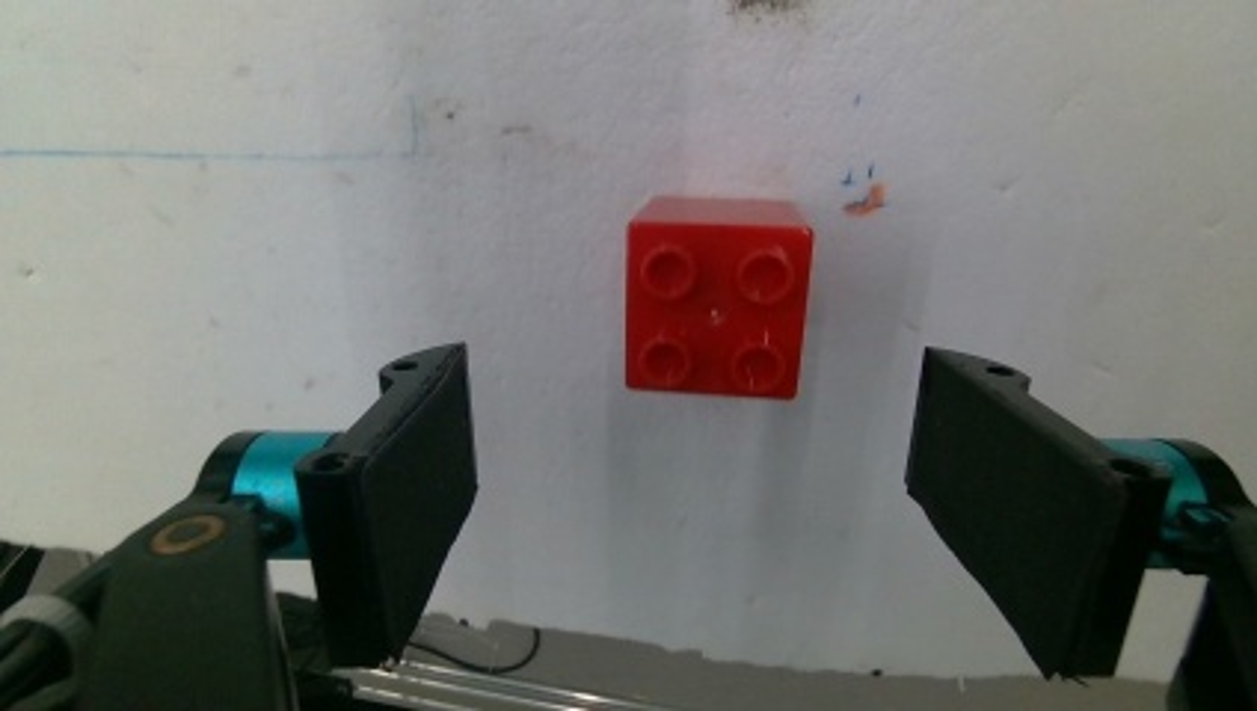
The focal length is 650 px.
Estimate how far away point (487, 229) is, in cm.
15.5
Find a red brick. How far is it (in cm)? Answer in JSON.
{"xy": [718, 297], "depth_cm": 11.1}
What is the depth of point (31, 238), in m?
0.175
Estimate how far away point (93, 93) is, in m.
0.159
